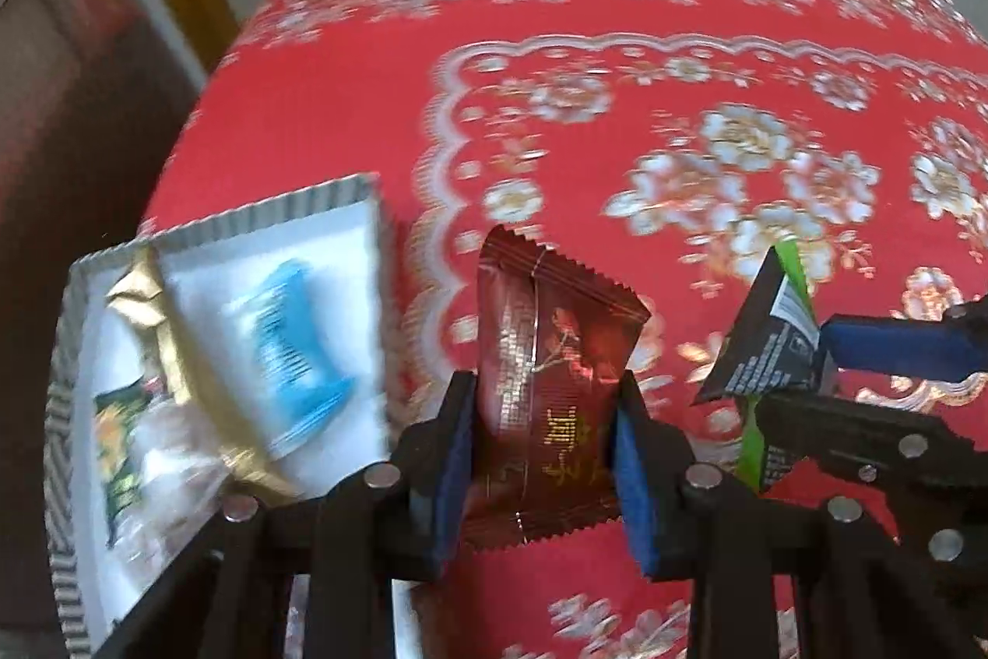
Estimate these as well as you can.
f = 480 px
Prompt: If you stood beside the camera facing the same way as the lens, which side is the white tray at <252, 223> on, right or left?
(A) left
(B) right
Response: (A) left

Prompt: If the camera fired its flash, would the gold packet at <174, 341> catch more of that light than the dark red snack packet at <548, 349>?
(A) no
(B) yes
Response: (A) no

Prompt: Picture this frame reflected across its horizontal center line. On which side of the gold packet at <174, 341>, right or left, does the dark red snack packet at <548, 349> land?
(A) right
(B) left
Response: (A) right

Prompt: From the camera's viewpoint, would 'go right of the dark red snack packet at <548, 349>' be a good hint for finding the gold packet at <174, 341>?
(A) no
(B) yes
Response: (A) no

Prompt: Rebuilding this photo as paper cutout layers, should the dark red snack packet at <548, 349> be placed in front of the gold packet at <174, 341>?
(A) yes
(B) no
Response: (A) yes

